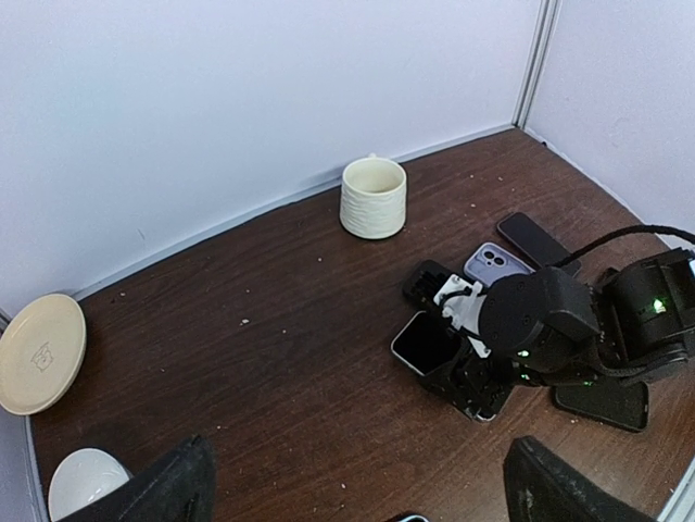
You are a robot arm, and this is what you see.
[request] Which is nearest the camera out of the surface at (311,320) and the surface at (451,436)?
A) the surface at (451,436) B) the surface at (311,320)
[reply] A
[request] The surface at (538,367) closer than the surface at (392,389)?
A) No B) Yes
[reply] B
[request] the depth at the surface at (408,408)?
A) 0.25 m B) 0.39 m
[reply] B
